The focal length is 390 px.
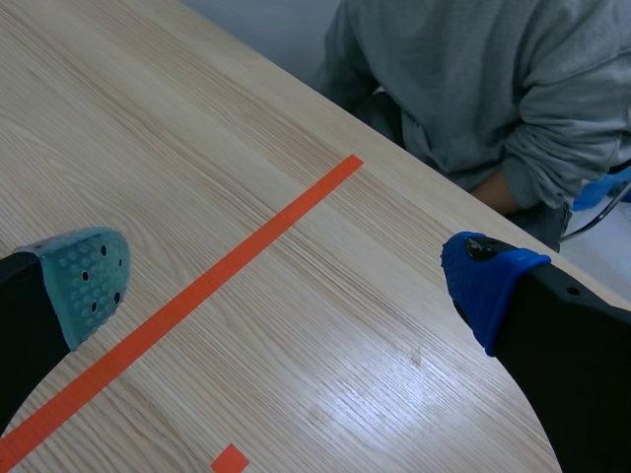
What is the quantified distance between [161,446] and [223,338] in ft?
0.288

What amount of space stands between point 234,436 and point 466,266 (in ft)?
0.824

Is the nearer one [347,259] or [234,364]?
[234,364]

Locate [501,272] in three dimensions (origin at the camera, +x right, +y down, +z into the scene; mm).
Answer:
(41, 9, 88)

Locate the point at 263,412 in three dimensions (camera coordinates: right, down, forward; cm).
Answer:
(-4.5, 13.7, 29.6)

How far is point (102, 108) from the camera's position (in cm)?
44.1

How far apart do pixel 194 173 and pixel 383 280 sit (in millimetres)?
228

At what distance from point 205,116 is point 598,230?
1691mm

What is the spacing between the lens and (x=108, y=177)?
38.9 cm

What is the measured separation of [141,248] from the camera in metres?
0.352

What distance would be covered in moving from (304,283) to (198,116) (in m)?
0.251

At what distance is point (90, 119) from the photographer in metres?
0.428

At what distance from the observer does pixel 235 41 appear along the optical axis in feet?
1.856

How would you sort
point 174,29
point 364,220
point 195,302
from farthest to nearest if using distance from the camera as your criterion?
point 174,29 → point 364,220 → point 195,302

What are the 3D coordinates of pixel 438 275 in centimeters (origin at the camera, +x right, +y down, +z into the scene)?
(12.2, 4.2, 40.4)

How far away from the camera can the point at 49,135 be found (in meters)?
0.404

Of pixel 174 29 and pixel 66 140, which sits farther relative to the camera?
pixel 174 29

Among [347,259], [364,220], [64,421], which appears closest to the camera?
[64,421]

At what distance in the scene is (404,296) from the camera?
381mm

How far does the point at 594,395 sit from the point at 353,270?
0.320 metres

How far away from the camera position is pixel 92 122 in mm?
426

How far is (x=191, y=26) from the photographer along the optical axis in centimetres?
56.8

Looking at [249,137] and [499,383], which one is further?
[249,137]
